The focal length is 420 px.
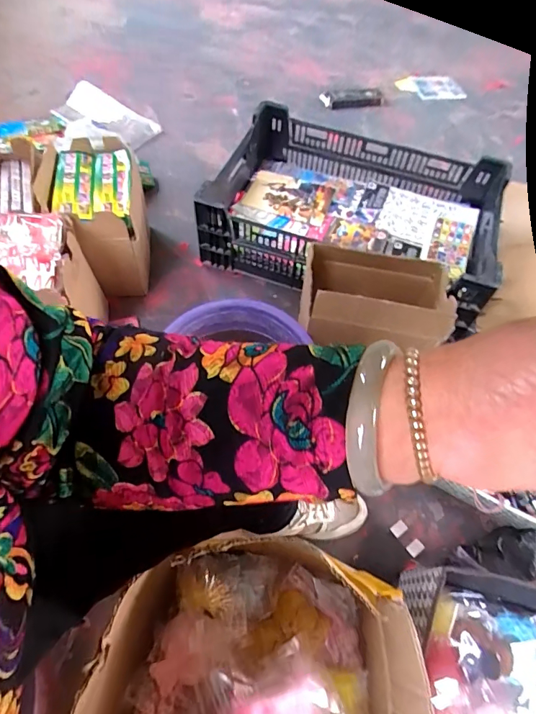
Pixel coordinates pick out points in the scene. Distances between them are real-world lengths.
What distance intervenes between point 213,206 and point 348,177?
42.8 cm

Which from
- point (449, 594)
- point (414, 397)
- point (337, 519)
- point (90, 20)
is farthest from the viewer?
point (90, 20)

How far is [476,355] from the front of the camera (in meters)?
0.177

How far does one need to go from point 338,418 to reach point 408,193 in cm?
100.6

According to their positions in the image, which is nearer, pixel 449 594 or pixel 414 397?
pixel 414 397

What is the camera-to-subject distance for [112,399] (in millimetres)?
228

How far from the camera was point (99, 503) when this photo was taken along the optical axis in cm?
25.2

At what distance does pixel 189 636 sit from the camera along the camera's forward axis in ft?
1.756

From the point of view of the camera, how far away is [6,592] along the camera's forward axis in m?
0.199

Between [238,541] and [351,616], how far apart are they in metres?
0.252

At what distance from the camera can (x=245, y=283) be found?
3.269 ft

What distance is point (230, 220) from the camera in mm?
846

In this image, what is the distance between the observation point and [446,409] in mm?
179

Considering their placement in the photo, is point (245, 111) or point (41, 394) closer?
point (41, 394)

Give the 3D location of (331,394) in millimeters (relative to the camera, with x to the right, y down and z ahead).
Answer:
(29, 17, 192)

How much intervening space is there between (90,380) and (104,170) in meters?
0.780

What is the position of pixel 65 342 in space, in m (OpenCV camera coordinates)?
(-0.108, -0.008, 0.225)

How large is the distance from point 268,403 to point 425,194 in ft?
3.337

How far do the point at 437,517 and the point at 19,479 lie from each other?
687 mm

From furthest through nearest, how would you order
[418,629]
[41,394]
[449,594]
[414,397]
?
[449,594] > [418,629] > [41,394] > [414,397]

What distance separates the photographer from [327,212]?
3.274 ft

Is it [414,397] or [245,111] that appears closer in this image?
[414,397]

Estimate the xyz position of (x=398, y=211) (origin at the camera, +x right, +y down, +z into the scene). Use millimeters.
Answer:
(312, -349, 1016)
